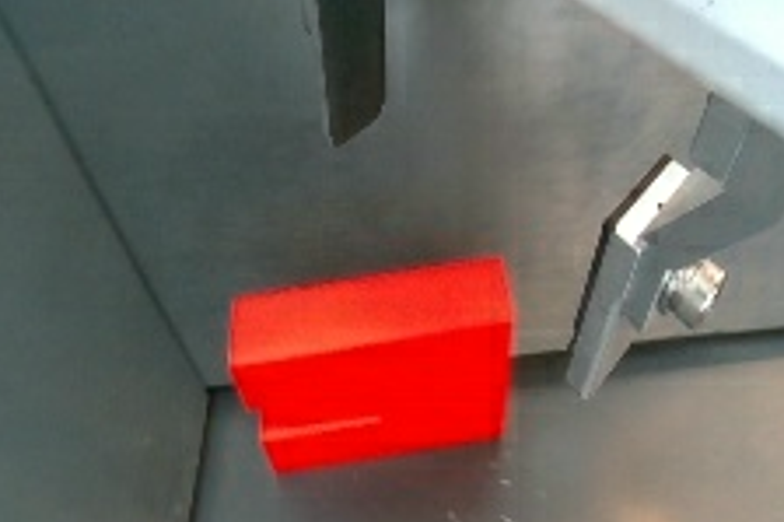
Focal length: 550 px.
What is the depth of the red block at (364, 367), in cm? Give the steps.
Physical span ~ 9.9 cm
Endpoints: (238, 387), (508, 345)
Span in pixels = sqrt((508 - 238)**2 + (387 - 345)**2) = 273 px
Depth = focal length * physical span / span in pixels = 550 * 9.9 / 273 = 19.9 cm
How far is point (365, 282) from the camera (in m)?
0.204
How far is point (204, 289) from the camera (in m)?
0.245
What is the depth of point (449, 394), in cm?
21.7
